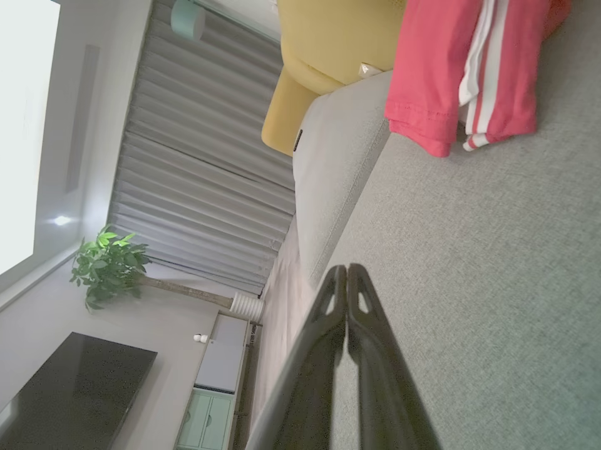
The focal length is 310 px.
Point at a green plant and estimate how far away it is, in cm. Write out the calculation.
Location: (110, 260)
Endpoints: (98, 309), (118, 237)
Size in pixels = √((118 - 98)² + (309 - 237)²) = 75 px
Real size ≈ 75.2 cm
Depth = focal length × real size / size in pixels = 310 × 75.2 / 75 = 310.8 cm
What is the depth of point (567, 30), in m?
0.174
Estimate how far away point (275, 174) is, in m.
3.818
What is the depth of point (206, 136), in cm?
352.1
